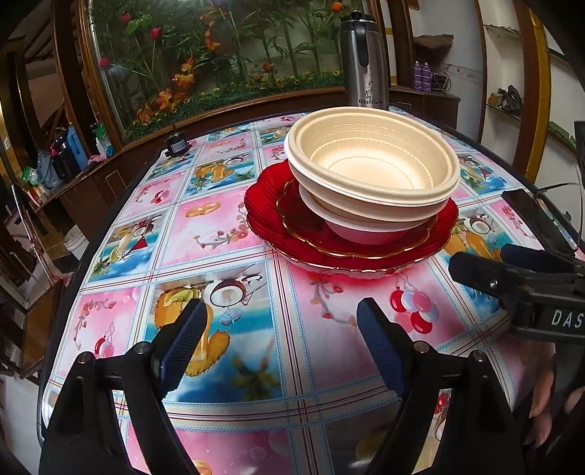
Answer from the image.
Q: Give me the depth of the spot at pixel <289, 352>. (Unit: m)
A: 0.148
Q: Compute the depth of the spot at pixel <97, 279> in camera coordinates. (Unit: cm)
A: 22.7
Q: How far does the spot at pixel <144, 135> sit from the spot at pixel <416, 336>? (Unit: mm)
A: 1570
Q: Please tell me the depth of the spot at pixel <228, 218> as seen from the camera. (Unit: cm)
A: 27.5
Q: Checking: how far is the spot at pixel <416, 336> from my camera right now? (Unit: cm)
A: 13.8
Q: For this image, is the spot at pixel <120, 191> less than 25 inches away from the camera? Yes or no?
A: No
